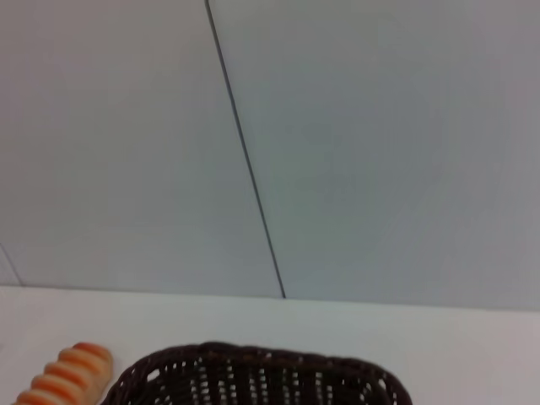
### Find the real distance, not the image one, between the bread at column 68, row 373 and the point at column 501, row 369.
37.5 cm

### How far into the scene is the bread at column 68, row 373, counting from the camera?
46.7 cm

### How far from the camera would you say the point at column 257, row 111 is?
45.1 cm

### Judging from the image, how far is the point at column 263, row 178 from the point at column 329, row 199?
6.6 cm

### Camera-to-point at column 480, row 296 range?
48.2 cm

